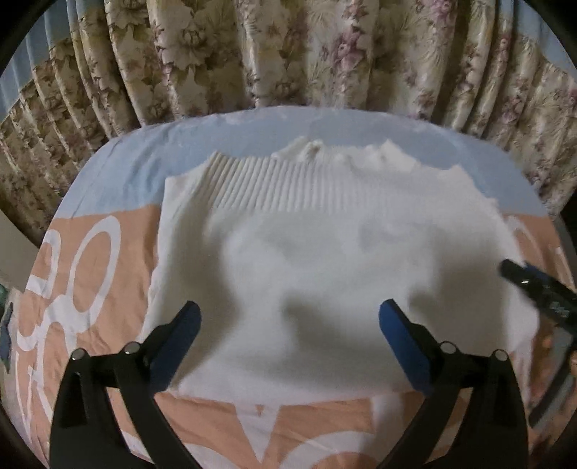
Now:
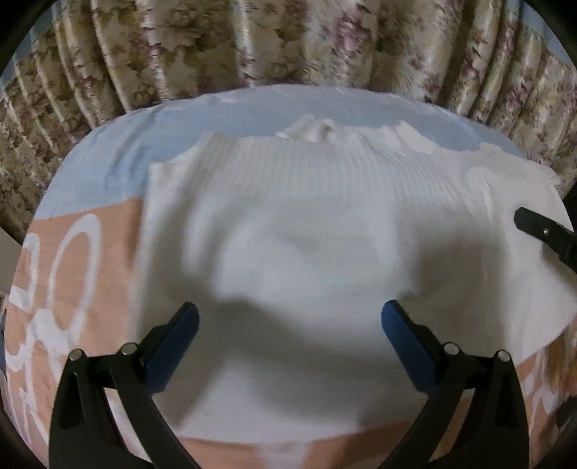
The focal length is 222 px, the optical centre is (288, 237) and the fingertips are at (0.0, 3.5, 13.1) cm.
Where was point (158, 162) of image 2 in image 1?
[172, 176]
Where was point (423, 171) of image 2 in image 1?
[399, 188]
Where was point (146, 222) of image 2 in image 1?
[162, 225]
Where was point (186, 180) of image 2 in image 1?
[197, 192]
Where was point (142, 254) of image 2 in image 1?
[159, 250]
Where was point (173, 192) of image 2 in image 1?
[185, 202]
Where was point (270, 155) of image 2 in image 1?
[266, 173]
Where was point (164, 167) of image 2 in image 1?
[177, 180]
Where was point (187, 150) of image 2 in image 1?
[197, 166]
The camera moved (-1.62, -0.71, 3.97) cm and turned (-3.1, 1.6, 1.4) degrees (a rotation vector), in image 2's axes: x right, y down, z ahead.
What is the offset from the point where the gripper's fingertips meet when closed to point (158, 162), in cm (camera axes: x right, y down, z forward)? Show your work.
Match in image 1: (172, 176)
Lens distortion: too large to triangulate
Depth by eye ≈ 19.3 cm
Right of the camera ≈ -13.5 cm
Down from the camera ≈ -7.7 cm
Offset = (right, down, depth) − fingertips = (-13.5, -7.7, 19.3) − (0.0, 3.5, 13.1) = (-13.5, -11.2, 6.2) cm
If I closed now, would that point be between the fingertips? no
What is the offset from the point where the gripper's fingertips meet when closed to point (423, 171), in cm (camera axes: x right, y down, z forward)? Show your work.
Match in image 1: (399, 188)
Lens distortion: too large to triangulate
Depth by eye ≈ 19.7 cm
Right of the camera ≈ 14.3 cm
Down from the camera ≈ -7.0 cm
Offset = (right, down, depth) − fingertips = (14.3, -7.0, 19.7) − (0.0, 3.5, 13.1) = (14.3, -10.5, 6.6) cm
If I closed now, would that point be between the fingertips? no
